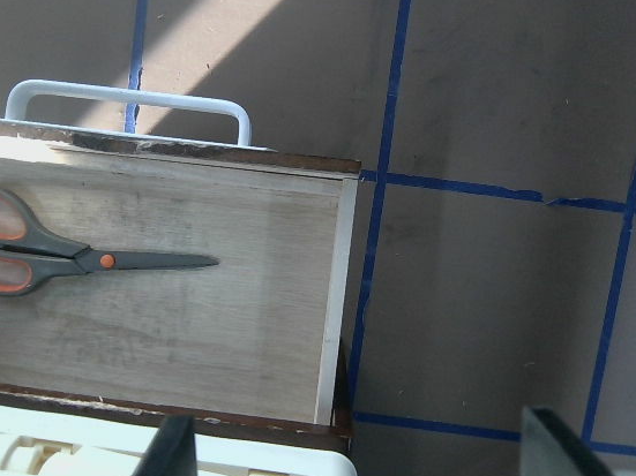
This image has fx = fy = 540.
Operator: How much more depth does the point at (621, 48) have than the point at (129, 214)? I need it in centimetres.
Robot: 8.8
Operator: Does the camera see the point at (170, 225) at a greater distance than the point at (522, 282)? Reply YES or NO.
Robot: NO
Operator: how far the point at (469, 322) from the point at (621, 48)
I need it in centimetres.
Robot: 28.5
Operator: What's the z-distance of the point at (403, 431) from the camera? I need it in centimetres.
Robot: 53.0
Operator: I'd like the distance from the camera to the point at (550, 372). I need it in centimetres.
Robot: 51.9
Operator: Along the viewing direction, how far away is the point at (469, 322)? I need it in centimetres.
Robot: 51.5
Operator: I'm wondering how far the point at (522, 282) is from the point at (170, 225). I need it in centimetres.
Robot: 32.8
